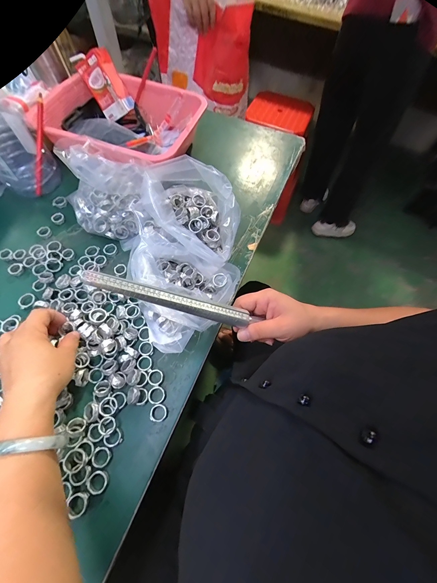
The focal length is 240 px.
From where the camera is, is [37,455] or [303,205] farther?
[303,205]

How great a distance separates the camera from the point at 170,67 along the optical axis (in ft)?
2.375

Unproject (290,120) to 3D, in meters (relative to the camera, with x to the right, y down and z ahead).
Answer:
(0.299, -0.707, 1.001)

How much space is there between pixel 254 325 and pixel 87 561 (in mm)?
305

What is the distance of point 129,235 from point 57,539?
37.6cm

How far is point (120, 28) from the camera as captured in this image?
4.346 ft

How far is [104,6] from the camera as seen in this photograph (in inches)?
17.29

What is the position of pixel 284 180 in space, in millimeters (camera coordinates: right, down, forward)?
(138, -233, 506)

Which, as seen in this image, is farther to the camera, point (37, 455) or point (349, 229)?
point (349, 229)

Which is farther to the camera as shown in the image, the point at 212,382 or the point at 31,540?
the point at 212,382

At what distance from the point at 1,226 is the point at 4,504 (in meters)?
0.437

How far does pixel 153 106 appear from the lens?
513 millimetres

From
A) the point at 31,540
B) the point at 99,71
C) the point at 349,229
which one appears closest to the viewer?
the point at 31,540

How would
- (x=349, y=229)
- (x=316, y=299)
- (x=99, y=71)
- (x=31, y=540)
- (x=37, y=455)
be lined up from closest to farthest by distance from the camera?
(x=31, y=540)
(x=37, y=455)
(x=99, y=71)
(x=316, y=299)
(x=349, y=229)

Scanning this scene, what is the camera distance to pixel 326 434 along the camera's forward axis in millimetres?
162

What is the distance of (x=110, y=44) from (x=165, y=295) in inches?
22.48

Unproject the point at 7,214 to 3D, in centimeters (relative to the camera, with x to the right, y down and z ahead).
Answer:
(-38.8, -14.2, 44.3)

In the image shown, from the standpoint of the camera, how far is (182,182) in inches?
14.74

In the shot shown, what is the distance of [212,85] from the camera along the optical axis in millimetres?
698

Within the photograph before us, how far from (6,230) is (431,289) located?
176.8cm

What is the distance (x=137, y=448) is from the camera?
0.300 m

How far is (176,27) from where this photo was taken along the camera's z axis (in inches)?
25.49

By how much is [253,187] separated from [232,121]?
0.659 ft
